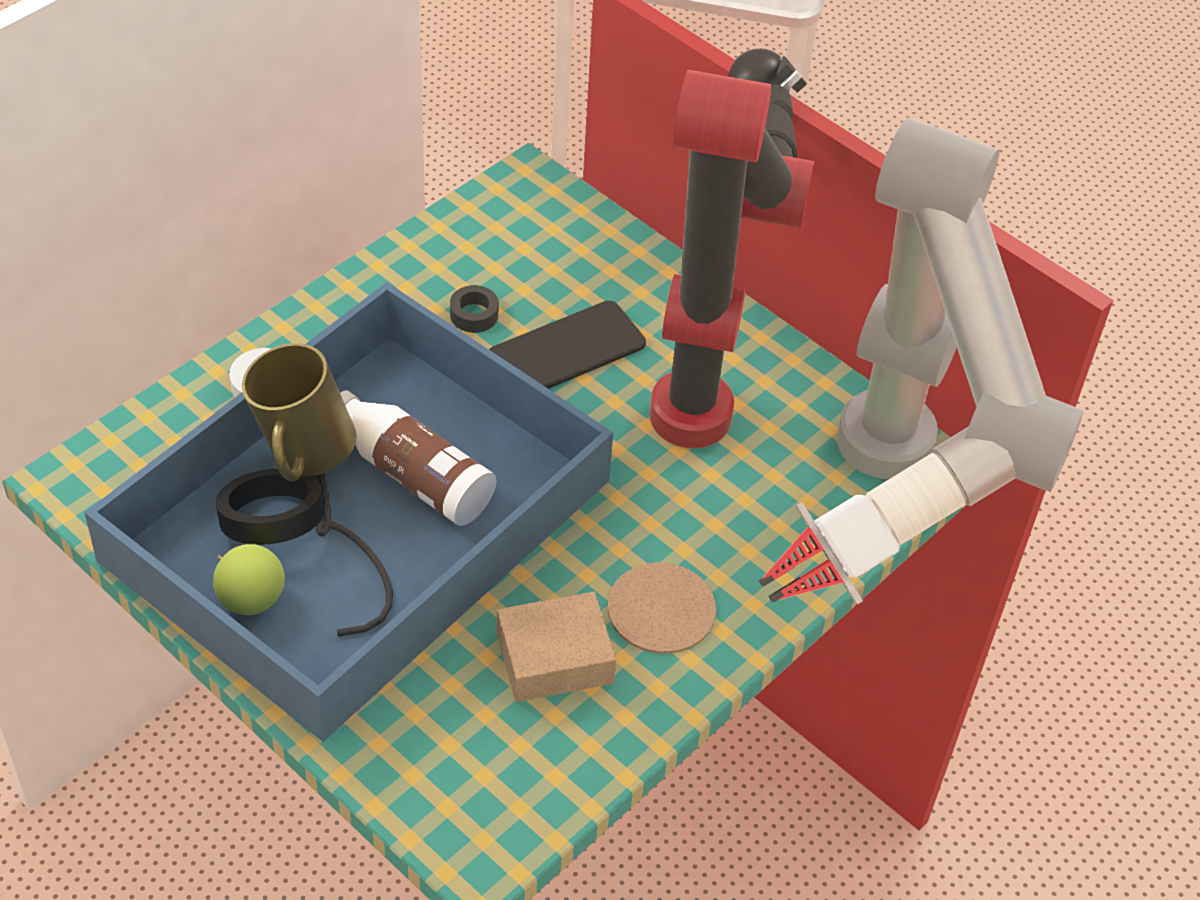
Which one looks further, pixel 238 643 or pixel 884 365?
pixel 884 365

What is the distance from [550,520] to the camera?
1.910m

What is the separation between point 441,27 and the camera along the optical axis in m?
3.786

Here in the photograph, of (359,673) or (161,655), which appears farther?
(161,655)

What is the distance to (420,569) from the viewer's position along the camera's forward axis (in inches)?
74.46

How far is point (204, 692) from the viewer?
9.247ft

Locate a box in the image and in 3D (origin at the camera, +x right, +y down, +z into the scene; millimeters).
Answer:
(555, 646), at (-40, 178, 1799)

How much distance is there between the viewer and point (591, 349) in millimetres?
2076

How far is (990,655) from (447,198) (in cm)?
117.8

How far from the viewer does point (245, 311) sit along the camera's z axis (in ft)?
7.889

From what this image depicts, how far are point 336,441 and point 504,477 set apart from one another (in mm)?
175

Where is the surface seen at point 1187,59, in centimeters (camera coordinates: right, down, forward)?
(113.2, -75.2, 383.4)

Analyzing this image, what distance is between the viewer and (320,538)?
1909mm

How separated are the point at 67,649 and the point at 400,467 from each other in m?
0.825

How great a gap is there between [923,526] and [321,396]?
1.883ft

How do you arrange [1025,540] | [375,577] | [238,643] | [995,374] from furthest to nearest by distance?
1. [1025,540]
2. [375,577]
3. [238,643]
4. [995,374]

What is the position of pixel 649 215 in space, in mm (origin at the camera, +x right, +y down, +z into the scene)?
(59, -282, 2390)

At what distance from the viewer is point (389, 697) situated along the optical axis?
1802 mm
